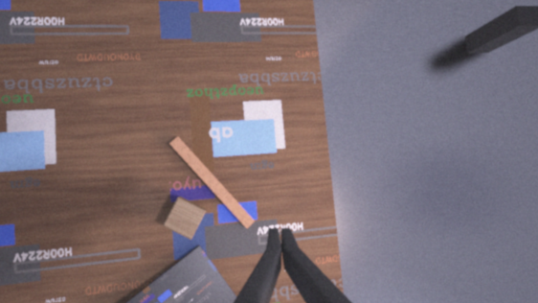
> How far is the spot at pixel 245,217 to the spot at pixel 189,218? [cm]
8 cm
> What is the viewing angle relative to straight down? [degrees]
13°
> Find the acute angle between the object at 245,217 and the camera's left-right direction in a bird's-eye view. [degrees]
47°
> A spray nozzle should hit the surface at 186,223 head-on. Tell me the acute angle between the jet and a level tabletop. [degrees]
90°
